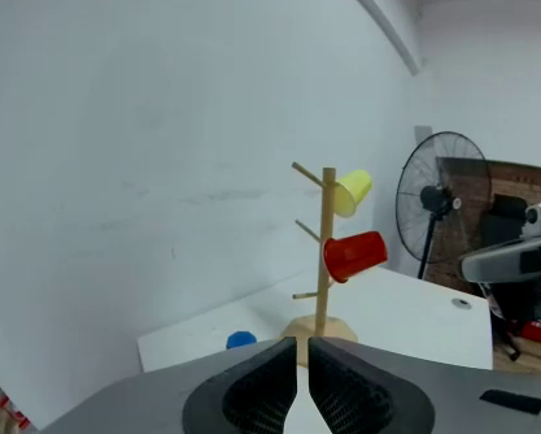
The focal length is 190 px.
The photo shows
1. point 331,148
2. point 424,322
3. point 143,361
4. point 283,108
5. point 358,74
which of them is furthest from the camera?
point 358,74

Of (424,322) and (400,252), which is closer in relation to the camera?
(424,322)

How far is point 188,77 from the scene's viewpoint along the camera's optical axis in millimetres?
396

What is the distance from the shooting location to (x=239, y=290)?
533 mm

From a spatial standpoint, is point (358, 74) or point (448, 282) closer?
point (358, 74)

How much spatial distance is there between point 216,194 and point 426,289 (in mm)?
710

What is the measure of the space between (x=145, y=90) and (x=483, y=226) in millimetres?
2130

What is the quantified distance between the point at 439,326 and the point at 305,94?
0.791 meters

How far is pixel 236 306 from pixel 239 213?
248 mm

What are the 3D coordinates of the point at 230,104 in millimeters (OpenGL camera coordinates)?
(-104, 279, -467)

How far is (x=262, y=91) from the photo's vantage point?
51.4cm

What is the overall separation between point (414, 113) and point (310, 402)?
2016mm

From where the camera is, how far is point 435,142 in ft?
2.714

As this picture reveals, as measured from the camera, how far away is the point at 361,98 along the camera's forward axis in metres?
0.813

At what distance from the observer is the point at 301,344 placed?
1.096 feet

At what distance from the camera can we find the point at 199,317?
1.469 ft

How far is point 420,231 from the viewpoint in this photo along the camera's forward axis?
41.05 inches

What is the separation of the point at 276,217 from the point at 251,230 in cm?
9.6

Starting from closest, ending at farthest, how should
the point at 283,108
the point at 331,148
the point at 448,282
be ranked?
the point at 283,108, the point at 331,148, the point at 448,282

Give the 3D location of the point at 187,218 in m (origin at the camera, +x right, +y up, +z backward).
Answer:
(-0.188, -0.002, -0.439)

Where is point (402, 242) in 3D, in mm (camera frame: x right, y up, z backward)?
(723, -125, -920)

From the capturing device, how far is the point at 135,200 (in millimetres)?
370

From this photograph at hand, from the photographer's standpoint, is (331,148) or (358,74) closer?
(331,148)
